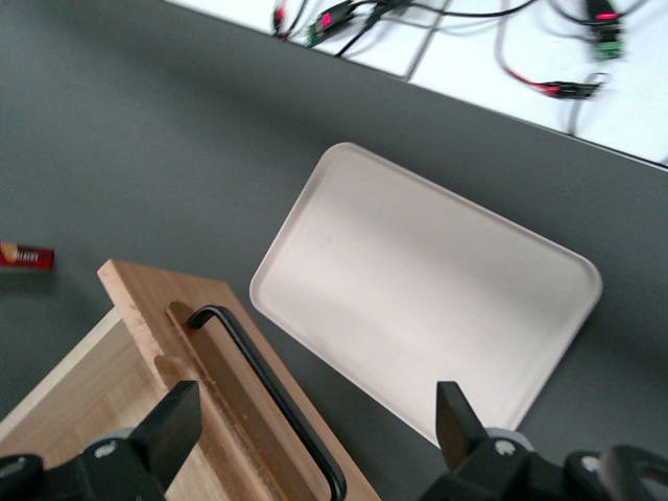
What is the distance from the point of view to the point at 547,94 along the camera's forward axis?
479 mm

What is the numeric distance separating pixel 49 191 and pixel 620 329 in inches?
37.18

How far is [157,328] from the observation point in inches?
10.28

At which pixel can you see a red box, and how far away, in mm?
[22,254], 674 mm

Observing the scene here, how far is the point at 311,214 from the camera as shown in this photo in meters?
0.567

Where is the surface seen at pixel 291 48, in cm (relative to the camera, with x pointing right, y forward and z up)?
(-7.3, 62.0, 31.4)

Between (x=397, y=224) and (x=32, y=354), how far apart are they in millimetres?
692

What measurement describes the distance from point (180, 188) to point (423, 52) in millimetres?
425

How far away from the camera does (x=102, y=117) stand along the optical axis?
0.748 m

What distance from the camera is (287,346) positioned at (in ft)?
1.806

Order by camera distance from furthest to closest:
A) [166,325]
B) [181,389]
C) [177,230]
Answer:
[177,230] > [166,325] > [181,389]

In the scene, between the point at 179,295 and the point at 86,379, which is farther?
the point at 86,379

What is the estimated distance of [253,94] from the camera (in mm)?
633

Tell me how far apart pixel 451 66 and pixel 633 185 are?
0.260 meters

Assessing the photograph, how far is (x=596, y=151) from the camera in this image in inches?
17.82

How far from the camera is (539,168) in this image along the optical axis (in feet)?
1.547

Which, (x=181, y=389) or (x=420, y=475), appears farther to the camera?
(x=420, y=475)

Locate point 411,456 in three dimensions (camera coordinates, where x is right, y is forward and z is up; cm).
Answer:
(8.7, 47.4, -24.4)
